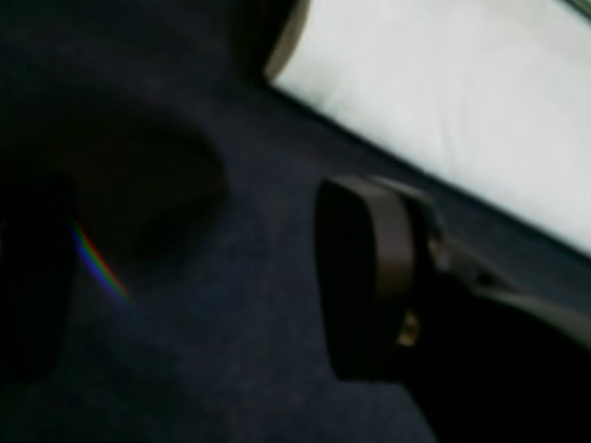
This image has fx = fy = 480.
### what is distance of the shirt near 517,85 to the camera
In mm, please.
Depth: 184 millimetres.

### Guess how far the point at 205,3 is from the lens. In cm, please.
About 13.2 centimetres.

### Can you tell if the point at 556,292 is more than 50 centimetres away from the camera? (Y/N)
N

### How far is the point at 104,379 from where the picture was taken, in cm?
Around 11.9 centimetres.

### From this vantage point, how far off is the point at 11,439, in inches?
Looks like 4.3 inches.

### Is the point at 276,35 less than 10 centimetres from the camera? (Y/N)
N

